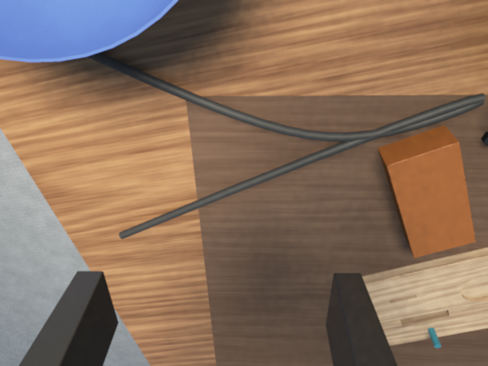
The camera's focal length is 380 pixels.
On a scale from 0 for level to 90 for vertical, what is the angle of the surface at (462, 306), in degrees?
0°.

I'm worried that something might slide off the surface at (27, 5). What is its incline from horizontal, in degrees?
59°.

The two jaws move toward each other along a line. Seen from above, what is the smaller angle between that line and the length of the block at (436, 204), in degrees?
66°.

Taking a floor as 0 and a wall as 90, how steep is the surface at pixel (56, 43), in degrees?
80°.

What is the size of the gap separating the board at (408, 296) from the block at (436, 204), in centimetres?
3.6 cm.

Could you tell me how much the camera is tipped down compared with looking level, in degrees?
55°.

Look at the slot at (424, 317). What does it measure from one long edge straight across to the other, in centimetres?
1.0 cm.

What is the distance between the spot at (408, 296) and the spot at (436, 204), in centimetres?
12.3 cm.

